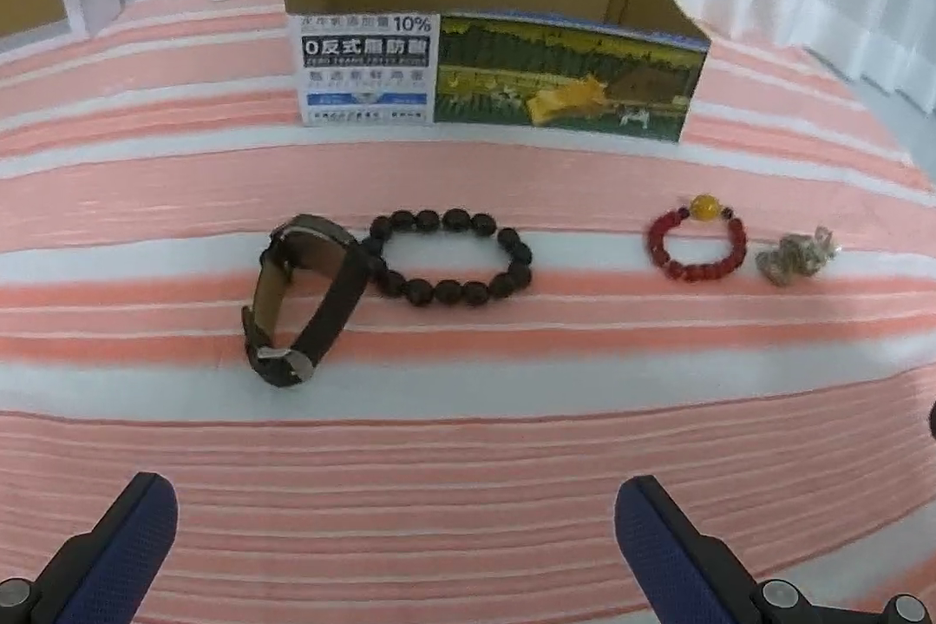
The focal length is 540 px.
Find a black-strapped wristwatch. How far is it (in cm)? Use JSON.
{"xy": [317, 244], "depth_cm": 22.2}
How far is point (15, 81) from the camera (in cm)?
41.5
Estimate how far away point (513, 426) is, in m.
0.199
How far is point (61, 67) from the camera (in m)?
0.420
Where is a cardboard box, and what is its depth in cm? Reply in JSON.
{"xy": [419, 24], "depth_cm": 27.0}
